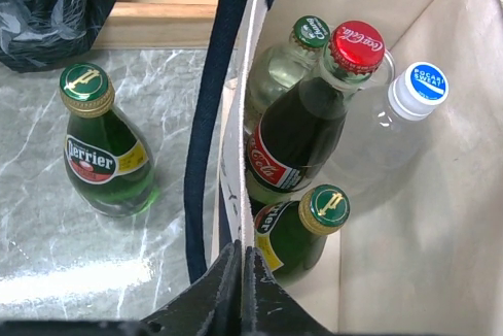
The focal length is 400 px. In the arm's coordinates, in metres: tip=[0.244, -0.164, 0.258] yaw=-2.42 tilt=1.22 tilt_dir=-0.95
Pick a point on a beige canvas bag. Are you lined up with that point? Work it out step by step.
Beige canvas bag: pixel (453, 258)
Spot straight below the gripper: (190, 307)
Offset right in the picture ≈ 0.165 m
Offset up in the picture ≈ 0.025 m
Picture right, in the arm's axes = (cos(yaw), sin(yaw)) = (cos(-2.42), sin(-2.42)) = (-0.751, -0.661)
Picture up, in the arm's axes = (-sin(yaw), cos(yaw)) = (0.661, -0.751)
Move = offset right · picture right + offset up · picture up = 0.165 · (-0.751, -0.661) + 0.025 · (0.661, -0.751) = (-0.107, -0.128) m
Goal = tip + move = (0.244, -0.164) + (-0.107, -0.128) = (0.137, -0.292) m
Distance to move = √((-0.107)² + (-0.128)²) = 0.167 m
Lined up (within 0.02 m)? 0.167 ≥ 0.02, so no
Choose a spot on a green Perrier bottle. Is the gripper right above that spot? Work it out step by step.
Green Perrier bottle: pixel (108, 162)
Spot straight below the gripper: (190, 307)
Offset right in the picture ≈ -0.071 m
Offset up in the picture ≈ 0.085 m
Picture right, in the arm's axes = (cos(yaw), sin(yaw)) = (cos(-2.42), sin(-2.42)) = (-0.751, -0.661)
Picture up, in the arm's axes = (-sin(yaw), cos(yaw)) = (0.661, -0.751)
Move = offset right · picture right + offset up · picture up = -0.071 · (-0.751, -0.661) + 0.085 · (0.661, -0.751) = (0.110, -0.017) m
Goal = tip + move = (0.244, -0.164) + (0.110, -0.017) = (0.354, -0.181) m
Distance to move = √(0.110² + (-0.017)²) = 0.111 m
Lined up (within 0.02 m)? 0.111 ≥ 0.02, so no
